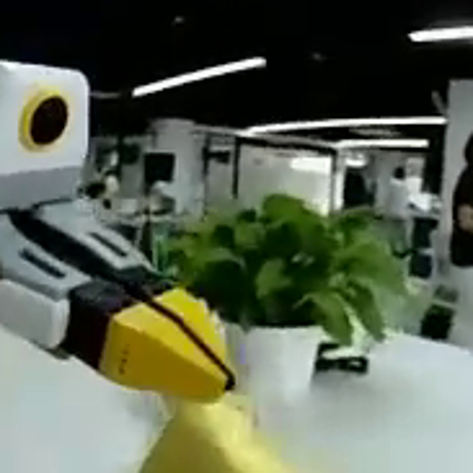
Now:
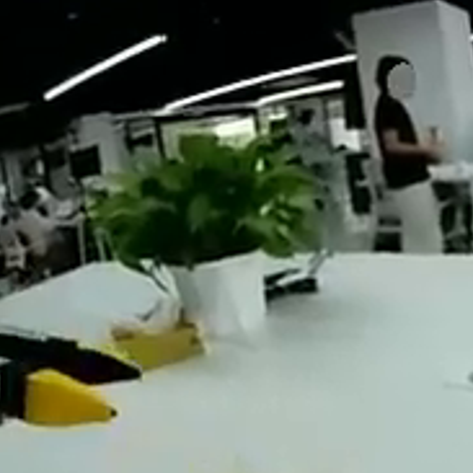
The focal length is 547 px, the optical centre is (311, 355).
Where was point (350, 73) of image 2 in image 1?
[436, 135]
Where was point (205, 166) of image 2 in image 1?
[283, 226]
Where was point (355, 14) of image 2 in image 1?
[454, 79]
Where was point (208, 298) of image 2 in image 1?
[256, 361]
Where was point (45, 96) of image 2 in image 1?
[132, 92]
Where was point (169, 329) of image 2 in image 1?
hidden
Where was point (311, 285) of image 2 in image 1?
[361, 365]
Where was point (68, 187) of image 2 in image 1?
[137, 186]
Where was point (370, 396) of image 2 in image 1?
out of view
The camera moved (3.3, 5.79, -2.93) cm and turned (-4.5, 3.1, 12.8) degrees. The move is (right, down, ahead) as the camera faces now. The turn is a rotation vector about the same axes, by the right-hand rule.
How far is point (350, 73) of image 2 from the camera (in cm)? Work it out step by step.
Same point in image 1: (436, 135)
Lens distortion: too large to triangulate
Depth by eye ≈ 525.5 cm
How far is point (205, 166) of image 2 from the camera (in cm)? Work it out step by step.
Same point in image 1: (283, 226)
Lens distortion: too large to triangulate
Depth by eye ≈ 75.3 cm
